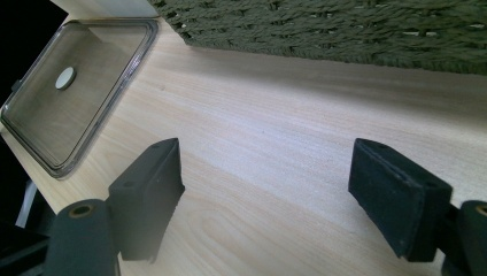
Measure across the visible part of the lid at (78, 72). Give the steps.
Actual span ≈ 20.4 cm
Edges: (29, 152), (111, 21)
Span in the image = sqrt((111 - 29)^2 + (152 - 21)^2) = 155 px
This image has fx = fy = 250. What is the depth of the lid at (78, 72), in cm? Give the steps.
Distance = focal length * actual span / span in the image = 250 * 20.4 / 155 = 32.9 cm
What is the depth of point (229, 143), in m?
0.170
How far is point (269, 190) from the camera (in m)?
0.143
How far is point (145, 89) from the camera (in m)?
0.247
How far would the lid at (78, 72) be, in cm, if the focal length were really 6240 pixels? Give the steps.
Distance = focal length * actual span / span in the image = 6240 * 20.4 / 155 = 821.3 cm
